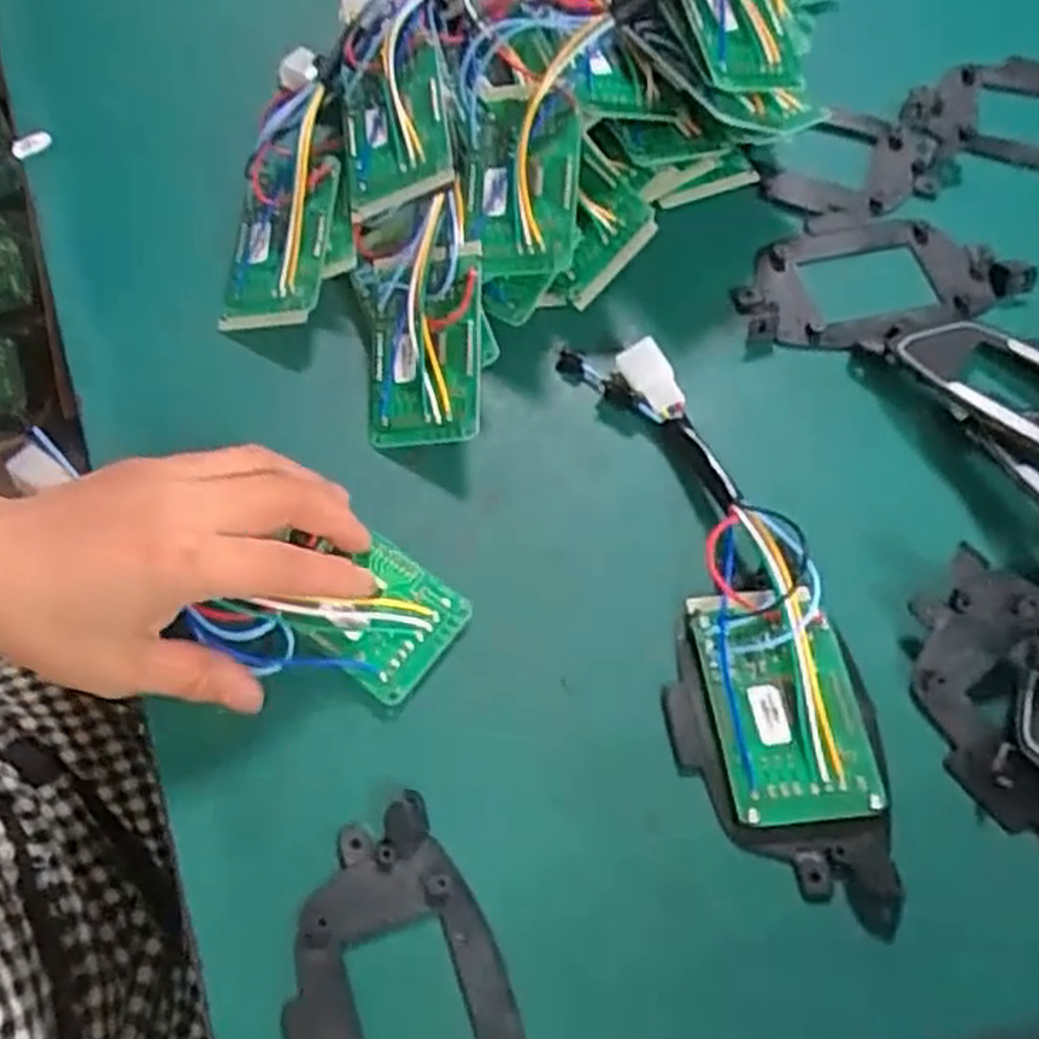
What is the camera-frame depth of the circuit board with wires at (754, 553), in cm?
36.6
